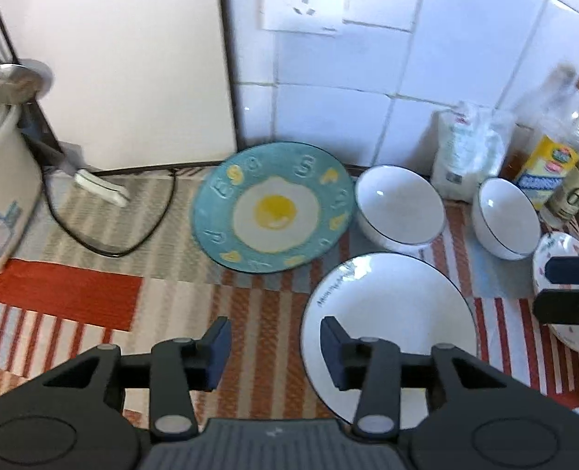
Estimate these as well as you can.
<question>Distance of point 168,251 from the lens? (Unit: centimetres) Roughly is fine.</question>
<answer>Roughly 41 cm</answer>
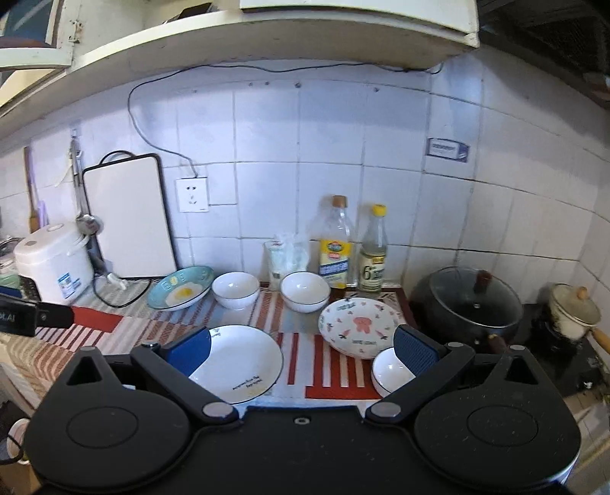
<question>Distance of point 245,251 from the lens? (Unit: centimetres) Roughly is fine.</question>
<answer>Roughly 76 cm</answer>
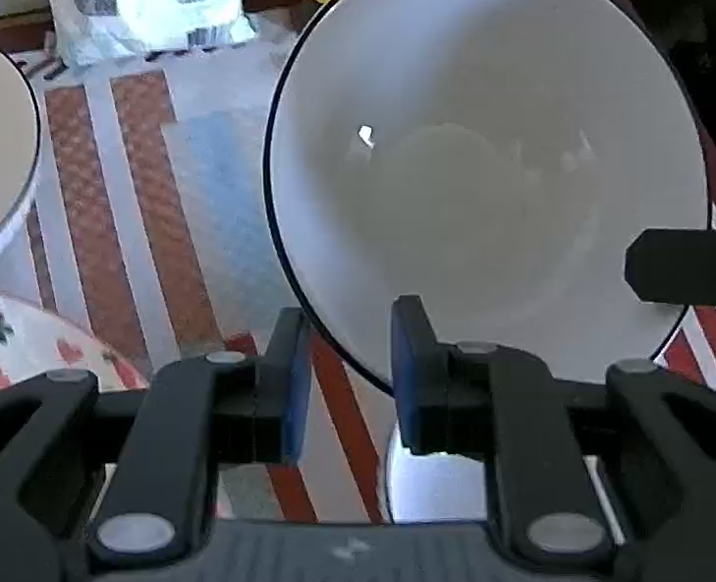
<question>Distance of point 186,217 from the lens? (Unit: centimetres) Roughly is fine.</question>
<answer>Roughly 34 cm</answer>
